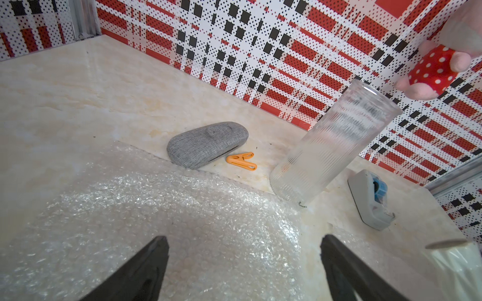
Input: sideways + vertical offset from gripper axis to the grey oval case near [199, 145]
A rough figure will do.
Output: left by 7 cm; down by 3 cm
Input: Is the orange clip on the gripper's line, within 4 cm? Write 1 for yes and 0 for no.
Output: 0
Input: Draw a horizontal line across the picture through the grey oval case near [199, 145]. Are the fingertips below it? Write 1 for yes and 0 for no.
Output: 1
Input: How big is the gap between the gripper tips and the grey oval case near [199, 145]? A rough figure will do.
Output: 19 cm
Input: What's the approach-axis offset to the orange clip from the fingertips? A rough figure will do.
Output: 21 cm
